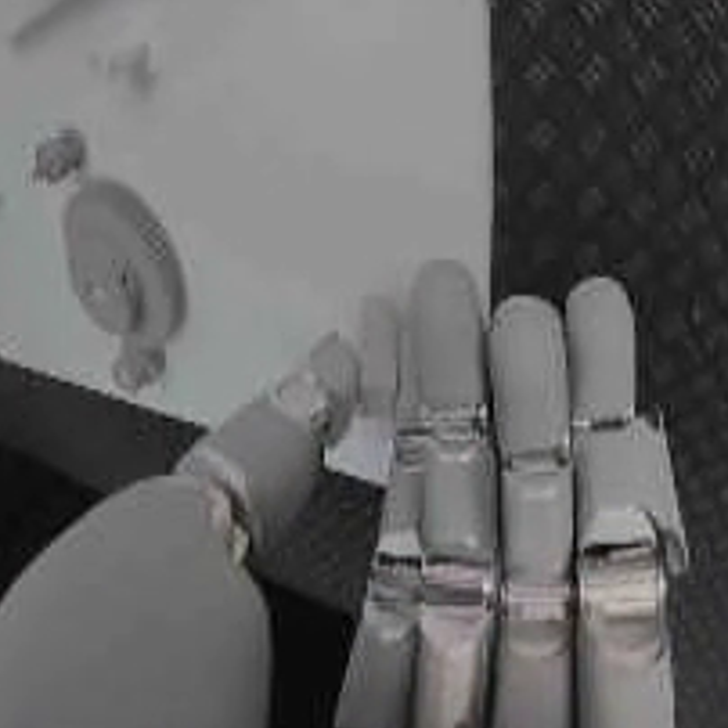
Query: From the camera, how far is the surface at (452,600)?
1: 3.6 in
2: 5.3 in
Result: 1
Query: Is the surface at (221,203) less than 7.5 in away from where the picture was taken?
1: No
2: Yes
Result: 2
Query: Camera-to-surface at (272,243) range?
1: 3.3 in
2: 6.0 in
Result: 2
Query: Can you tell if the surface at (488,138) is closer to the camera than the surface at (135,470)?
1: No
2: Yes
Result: 2
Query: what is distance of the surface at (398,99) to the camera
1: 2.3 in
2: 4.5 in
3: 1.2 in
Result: 2
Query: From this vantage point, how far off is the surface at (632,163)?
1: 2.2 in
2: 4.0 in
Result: 2
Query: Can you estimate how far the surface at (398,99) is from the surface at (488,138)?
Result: 0.9 in
